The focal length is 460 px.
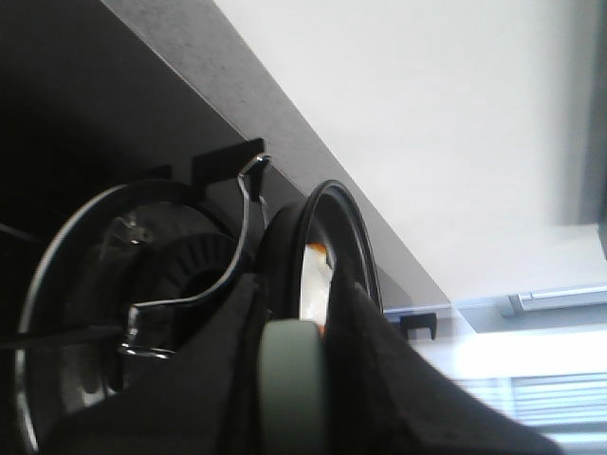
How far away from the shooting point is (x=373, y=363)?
8.0 cm

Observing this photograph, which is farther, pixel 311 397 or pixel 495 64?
pixel 495 64

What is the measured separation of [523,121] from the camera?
0.522 meters

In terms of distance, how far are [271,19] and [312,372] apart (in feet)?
1.191

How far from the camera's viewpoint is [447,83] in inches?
18.34

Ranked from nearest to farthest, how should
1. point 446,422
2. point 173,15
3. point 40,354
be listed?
point 446,422 → point 40,354 → point 173,15

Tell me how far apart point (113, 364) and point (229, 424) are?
15.9 centimetres

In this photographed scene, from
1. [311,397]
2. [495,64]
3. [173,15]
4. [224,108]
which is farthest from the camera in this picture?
[495,64]

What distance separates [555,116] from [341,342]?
0.507 meters

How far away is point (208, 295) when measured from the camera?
0.201 metres

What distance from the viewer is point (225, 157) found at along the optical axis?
0.274 metres

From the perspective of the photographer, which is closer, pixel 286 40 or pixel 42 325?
pixel 42 325

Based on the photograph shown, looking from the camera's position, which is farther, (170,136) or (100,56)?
(170,136)

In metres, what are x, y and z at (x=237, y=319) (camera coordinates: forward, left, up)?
(0.095, 0.014, -0.023)

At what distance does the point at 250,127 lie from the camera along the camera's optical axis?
1.331 ft

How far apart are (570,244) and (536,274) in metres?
0.190

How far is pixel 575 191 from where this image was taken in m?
0.675

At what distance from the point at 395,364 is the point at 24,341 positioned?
0.129 meters

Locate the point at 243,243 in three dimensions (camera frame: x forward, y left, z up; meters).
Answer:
(0.236, 0.031, -0.019)

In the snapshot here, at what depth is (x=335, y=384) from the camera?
9.7cm

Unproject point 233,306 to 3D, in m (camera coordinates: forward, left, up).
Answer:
(0.102, 0.015, -0.022)

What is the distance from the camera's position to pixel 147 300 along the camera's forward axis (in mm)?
210

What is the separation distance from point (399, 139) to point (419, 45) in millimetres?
155
